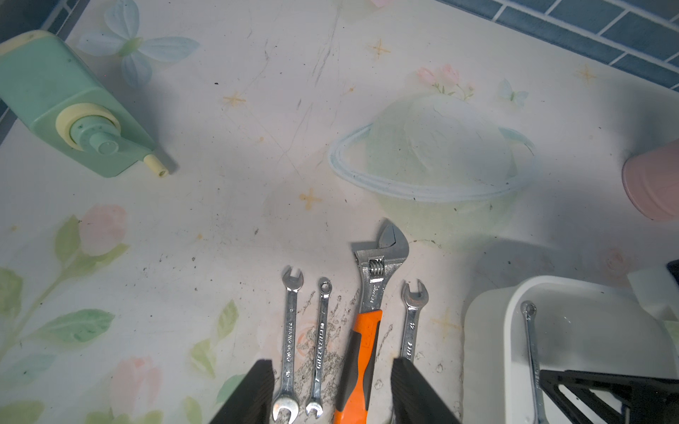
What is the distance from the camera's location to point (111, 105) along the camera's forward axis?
0.181m

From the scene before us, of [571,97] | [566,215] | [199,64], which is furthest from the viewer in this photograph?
[571,97]

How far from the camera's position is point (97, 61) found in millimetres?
252

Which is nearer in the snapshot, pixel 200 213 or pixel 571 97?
pixel 200 213

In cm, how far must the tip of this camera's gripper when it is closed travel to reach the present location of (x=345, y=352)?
14.3

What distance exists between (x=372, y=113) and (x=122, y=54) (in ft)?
0.922

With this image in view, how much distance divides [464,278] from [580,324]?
0.144 meters

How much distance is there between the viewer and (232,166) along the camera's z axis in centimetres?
24.8

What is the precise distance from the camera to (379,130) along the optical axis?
0.285 m

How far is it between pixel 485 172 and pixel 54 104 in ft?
1.307

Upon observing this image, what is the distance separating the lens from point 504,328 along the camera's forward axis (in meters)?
0.189

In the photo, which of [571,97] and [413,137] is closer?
[413,137]

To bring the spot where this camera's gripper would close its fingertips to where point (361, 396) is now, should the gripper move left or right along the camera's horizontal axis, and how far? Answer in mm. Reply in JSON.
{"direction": "right", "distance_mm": 25}

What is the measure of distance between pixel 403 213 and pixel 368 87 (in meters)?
0.157

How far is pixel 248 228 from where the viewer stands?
0.776ft

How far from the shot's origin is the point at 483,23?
0.356 metres

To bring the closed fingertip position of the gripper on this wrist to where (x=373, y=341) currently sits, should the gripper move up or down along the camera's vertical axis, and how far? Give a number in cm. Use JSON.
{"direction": "down", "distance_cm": 4.9}

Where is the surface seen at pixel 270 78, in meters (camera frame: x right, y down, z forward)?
(-0.073, -0.162, 0.279)

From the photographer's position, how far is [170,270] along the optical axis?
0.714 ft

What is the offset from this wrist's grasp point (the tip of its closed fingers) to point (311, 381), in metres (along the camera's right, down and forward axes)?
(-0.019, 0.080, 0.119)

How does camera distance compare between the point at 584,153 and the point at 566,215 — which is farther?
the point at 584,153

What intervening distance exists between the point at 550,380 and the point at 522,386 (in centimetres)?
4.7

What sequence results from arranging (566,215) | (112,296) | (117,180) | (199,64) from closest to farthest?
1. (112,296)
2. (117,180)
3. (199,64)
4. (566,215)

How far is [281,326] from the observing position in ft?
0.725

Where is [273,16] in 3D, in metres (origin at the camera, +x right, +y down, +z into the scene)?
(-0.074, -0.248, 0.301)

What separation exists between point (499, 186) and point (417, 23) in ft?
0.794

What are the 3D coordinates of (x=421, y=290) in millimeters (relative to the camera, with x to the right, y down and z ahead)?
(92, 63, 246)
